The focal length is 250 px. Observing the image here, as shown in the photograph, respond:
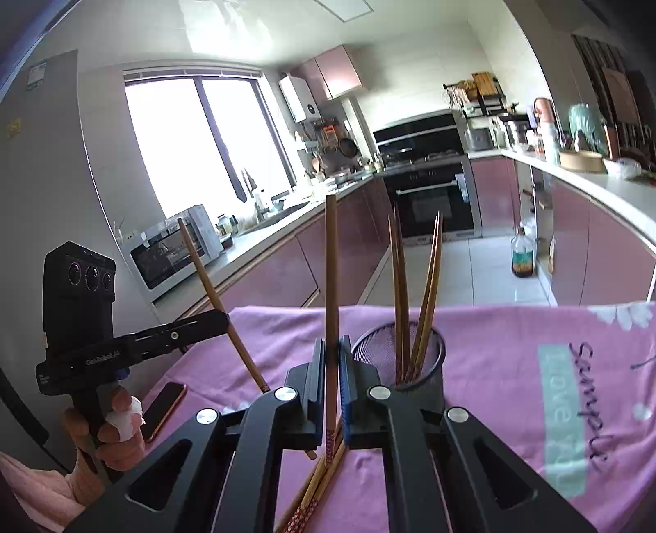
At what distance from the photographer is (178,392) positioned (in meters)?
0.387

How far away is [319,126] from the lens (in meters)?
2.357

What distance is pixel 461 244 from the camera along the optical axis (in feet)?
6.727

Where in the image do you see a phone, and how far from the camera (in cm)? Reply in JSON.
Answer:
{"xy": [164, 410], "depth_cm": 35.0}

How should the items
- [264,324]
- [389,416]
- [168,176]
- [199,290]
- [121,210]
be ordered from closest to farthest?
[389,416]
[264,324]
[199,290]
[121,210]
[168,176]

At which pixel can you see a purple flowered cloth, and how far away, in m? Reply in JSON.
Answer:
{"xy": [513, 368], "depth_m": 0.224}

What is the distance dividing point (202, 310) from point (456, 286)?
1.535m

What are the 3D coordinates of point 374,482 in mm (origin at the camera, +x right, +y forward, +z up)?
(44, 182, -190)

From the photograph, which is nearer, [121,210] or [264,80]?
[121,210]

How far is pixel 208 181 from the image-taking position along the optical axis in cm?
148.6

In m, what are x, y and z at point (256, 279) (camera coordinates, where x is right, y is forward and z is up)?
(-0.278, 0.930, 0.015)

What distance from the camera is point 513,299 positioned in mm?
1224

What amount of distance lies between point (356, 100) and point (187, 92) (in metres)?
1.786

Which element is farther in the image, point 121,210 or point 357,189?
point 357,189

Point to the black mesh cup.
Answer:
[426,381]

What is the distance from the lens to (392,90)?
2.015 m

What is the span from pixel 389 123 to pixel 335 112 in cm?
63.4

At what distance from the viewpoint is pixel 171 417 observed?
34.1cm

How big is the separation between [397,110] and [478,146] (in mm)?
989

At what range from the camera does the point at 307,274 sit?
1221 millimetres
